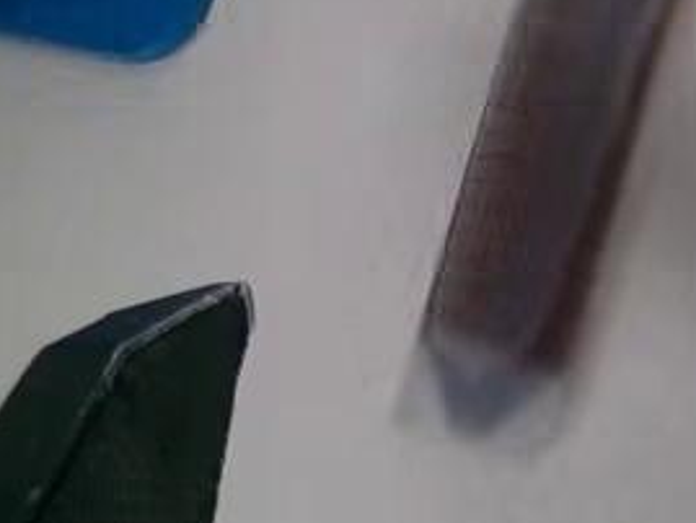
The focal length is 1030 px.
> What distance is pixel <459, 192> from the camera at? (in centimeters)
19.1
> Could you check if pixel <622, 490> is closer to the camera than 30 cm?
yes
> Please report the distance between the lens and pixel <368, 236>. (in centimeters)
21.2
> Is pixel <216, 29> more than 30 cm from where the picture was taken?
no
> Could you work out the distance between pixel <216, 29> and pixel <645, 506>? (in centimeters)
14.2
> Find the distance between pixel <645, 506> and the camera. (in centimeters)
17.9
